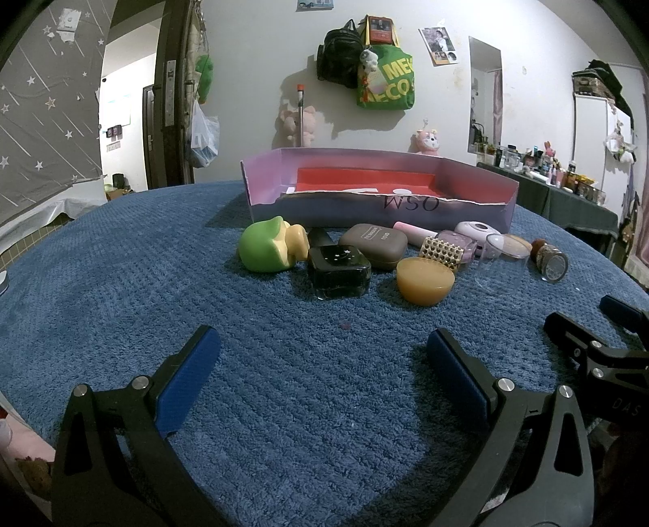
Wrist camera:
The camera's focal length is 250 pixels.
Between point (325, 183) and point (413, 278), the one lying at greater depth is point (325, 183).
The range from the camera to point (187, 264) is 0.177 m.
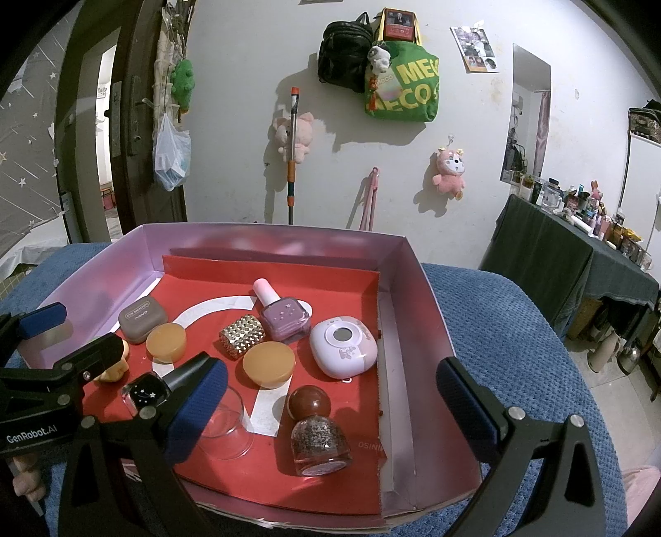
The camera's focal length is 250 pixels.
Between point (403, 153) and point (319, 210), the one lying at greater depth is point (319, 210).
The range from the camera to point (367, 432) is 0.143 m.
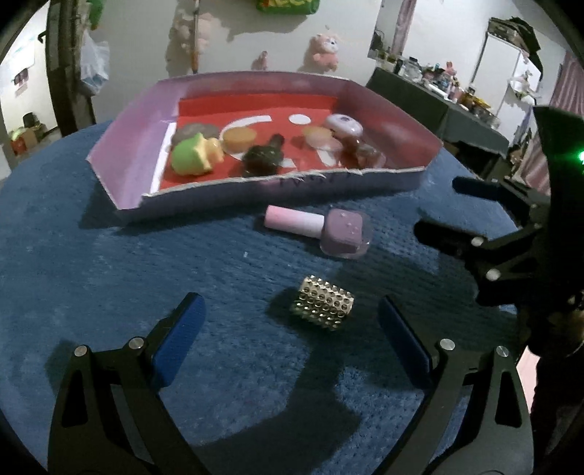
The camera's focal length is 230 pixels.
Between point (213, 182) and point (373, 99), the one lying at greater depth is point (373, 99).
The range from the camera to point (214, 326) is 0.118 m.
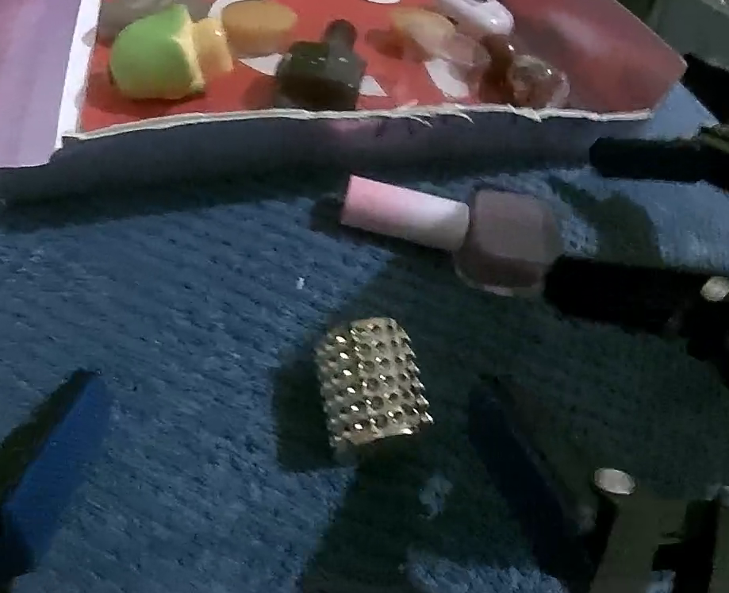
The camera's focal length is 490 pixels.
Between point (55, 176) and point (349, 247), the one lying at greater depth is point (349, 247).
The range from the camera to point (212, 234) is 0.150 m.
